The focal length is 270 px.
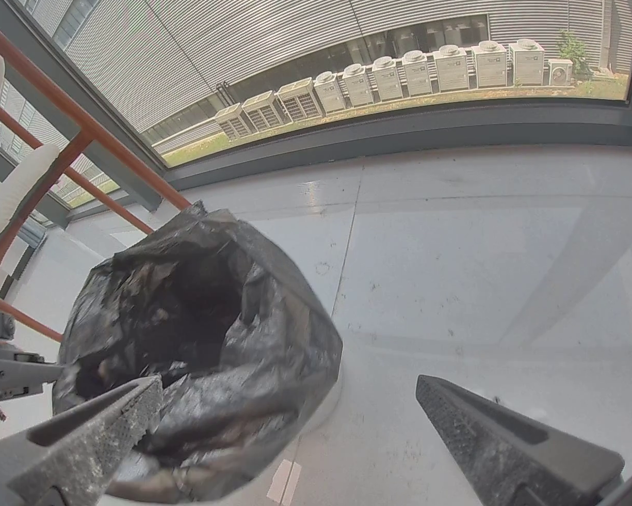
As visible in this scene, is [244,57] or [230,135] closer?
[244,57]

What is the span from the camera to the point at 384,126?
0.55 m

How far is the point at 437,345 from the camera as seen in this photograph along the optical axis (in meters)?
0.35

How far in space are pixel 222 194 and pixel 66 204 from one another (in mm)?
1710

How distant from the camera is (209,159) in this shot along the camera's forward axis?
31.45 inches

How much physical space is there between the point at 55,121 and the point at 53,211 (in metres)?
1.42

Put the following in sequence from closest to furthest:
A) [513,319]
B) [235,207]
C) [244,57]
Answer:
1. [513,319]
2. [244,57]
3. [235,207]

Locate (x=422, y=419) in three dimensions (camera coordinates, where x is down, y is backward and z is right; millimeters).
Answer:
(215, -306, 142)

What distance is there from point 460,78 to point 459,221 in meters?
0.30

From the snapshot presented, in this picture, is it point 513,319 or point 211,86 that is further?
point 211,86

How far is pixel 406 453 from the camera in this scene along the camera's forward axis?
28.8 cm

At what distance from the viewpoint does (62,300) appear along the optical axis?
92.1cm

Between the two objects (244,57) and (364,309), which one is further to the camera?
(244,57)

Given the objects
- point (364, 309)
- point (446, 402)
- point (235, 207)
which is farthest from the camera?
point (235, 207)

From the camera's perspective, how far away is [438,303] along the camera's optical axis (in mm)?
379

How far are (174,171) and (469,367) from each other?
3.422 ft

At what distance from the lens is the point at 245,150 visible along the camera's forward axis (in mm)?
730

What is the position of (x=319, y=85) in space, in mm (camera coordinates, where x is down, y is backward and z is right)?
(-380, -550, 14)

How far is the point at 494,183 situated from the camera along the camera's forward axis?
1.435 ft

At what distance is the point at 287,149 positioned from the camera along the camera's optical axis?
0.65 meters

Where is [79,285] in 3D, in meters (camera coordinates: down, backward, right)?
(0.146, -0.912, -1.038)

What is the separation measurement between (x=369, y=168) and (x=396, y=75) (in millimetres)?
210

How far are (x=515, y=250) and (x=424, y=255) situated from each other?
5.78 inches
